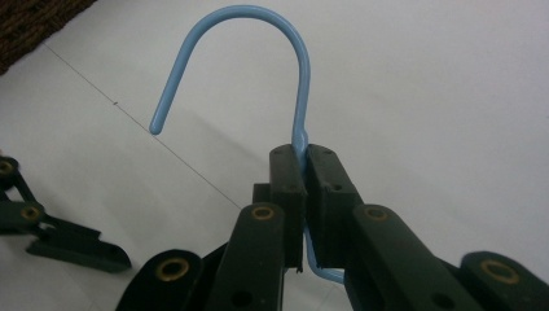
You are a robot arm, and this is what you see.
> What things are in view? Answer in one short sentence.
A blue hook, black gripper parts, a pale surface with a thin line, and a brown textured object in the corner.
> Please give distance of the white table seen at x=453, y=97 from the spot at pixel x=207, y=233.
0.188 m.
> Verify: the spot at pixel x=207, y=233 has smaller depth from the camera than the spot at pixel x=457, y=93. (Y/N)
Y.
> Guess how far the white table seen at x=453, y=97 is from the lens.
0.195 m.
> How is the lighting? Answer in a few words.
Dim, with soft shadows.
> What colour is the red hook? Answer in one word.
Blue
